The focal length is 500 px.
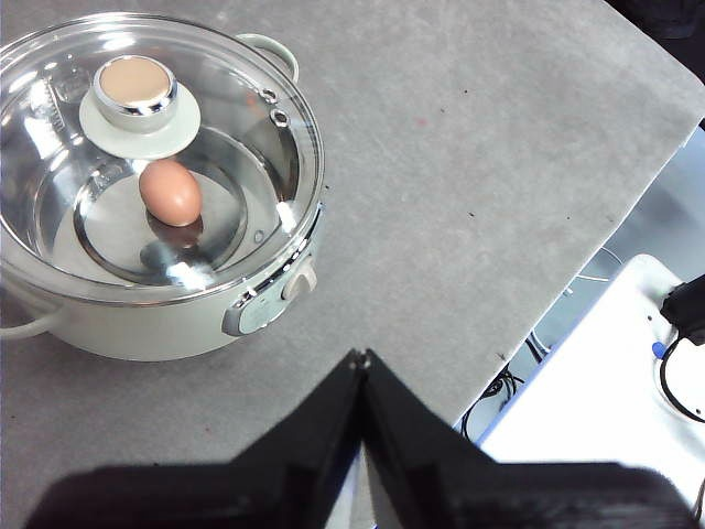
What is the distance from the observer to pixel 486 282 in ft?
1.711

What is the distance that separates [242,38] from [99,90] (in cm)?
17.1

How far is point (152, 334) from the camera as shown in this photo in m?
0.336

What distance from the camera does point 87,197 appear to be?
41.7cm

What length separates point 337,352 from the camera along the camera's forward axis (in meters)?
0.454

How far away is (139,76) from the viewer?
29.8 cm

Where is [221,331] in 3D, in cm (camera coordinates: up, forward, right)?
(-4.9, 36.8, -10.2)

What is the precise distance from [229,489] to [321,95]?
0.576m

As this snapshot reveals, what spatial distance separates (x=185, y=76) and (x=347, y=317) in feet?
0.815

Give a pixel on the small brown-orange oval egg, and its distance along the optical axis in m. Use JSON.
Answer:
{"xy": [171, 192], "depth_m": 0.395}

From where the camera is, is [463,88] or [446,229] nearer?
[446,229]

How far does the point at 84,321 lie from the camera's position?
12.49 inches

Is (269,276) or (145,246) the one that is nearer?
(269,276)

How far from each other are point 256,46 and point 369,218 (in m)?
0.194

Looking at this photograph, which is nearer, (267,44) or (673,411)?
(267,44)

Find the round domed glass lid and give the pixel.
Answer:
[255, 132]

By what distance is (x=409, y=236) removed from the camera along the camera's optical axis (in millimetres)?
526

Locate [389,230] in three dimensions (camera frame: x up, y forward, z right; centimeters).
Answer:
(3.6, 52.4, 3.0)

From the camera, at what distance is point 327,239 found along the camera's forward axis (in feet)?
1.649
